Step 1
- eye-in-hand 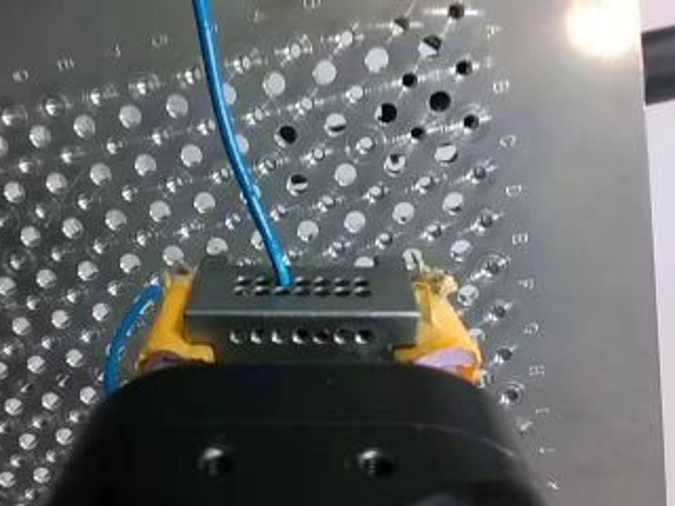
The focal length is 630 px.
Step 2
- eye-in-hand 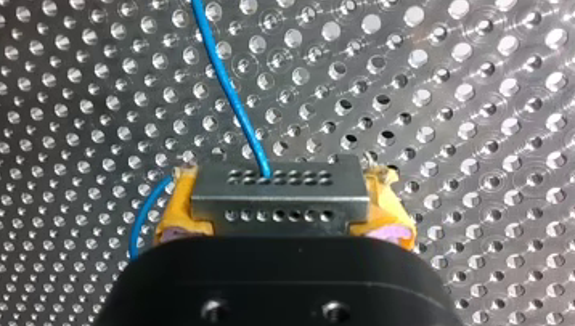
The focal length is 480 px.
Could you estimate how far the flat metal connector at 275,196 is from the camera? Its depth is about 11.7 centimetres.
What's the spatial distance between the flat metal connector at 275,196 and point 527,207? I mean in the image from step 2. roughly 19.2 centimetres
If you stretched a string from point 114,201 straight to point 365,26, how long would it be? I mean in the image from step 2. It comes to 20.2 centimetres.
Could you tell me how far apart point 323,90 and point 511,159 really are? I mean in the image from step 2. About 10.3 centimetres apart.
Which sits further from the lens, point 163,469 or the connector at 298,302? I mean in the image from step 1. That would be the connector at 298,302.
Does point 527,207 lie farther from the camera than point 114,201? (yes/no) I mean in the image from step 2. No
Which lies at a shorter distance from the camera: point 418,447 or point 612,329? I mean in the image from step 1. Looks like point 418,447.
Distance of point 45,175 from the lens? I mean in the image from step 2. Looks like 33.1 centimetres.
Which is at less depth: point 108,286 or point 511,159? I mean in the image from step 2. I'd say point 511,159.
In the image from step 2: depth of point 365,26 Roughly 23.7 centimetres.
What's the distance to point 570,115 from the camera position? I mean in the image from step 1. Roughly 24.5 centimetres from the viewpoint.
